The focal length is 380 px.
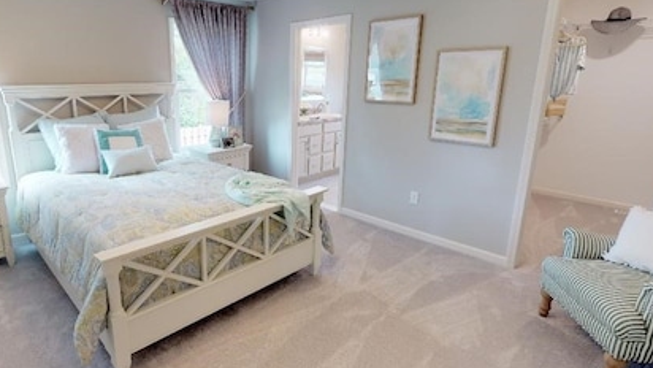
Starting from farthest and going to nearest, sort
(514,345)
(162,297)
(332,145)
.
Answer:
(332,145) > (514,345) > (162,297)

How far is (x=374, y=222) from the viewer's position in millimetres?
4009

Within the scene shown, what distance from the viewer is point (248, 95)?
15.6 feet

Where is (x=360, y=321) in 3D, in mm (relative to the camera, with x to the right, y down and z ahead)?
(174, 835, 2457)

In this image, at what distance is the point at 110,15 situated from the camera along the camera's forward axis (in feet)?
10.5

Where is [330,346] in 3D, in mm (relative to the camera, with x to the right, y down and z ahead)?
(-8, 900, 2205)

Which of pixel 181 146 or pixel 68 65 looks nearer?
pixel 68 65

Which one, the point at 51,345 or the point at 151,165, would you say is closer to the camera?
the point at 51,345

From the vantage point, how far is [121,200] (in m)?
2.22

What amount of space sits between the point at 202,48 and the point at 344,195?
90.0 inches

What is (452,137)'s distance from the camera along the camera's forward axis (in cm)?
339

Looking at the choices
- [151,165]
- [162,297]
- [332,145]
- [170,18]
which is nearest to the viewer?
[162,297]

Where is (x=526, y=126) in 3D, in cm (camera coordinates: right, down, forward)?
(141, -44, 307)

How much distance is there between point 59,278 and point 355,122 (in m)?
2.89

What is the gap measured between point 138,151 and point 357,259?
79.1 inches

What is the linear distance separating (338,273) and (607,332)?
4.96 feet

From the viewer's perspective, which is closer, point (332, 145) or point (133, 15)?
point (133, 15)

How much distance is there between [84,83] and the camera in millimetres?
3137

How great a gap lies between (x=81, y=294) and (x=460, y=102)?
3.02m

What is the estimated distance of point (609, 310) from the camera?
83.5 inches

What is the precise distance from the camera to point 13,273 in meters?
2.50

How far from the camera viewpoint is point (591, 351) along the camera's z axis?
95.7 inches

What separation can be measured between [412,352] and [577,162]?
3.93 m
